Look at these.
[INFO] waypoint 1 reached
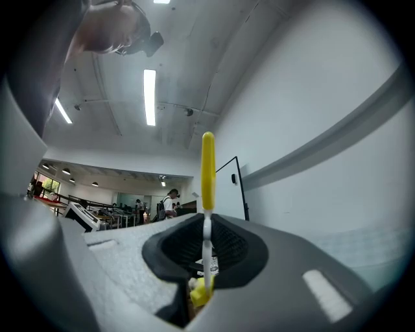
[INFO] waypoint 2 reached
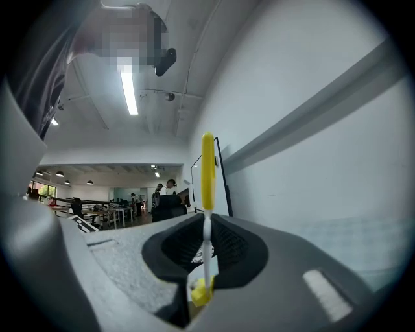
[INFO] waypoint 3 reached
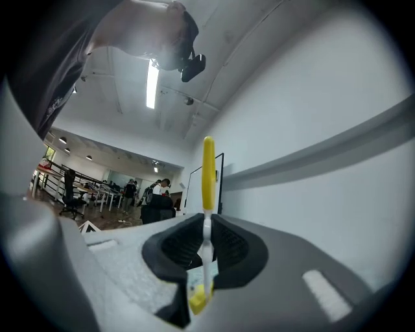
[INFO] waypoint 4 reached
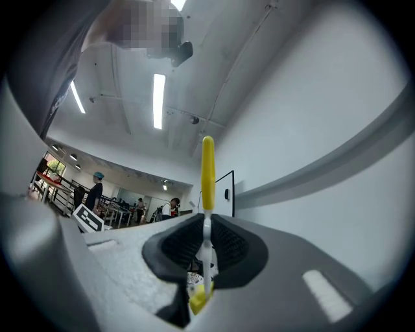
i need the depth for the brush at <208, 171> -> 0.11 m
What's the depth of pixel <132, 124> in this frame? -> 2.63 m
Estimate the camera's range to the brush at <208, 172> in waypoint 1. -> 0.11 m
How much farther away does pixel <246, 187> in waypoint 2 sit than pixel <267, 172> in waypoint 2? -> 0.27 m
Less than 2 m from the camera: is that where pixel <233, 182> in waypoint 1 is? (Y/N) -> Y
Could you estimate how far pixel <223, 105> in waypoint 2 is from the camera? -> 1.28 m
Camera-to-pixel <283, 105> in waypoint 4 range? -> 0.79 m
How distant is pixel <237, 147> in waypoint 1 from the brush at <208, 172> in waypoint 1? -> 1.53 m
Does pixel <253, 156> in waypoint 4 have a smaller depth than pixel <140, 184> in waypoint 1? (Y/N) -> Y
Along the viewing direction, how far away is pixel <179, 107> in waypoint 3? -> 2.34 m
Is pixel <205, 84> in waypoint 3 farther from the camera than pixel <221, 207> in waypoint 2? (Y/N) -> Y
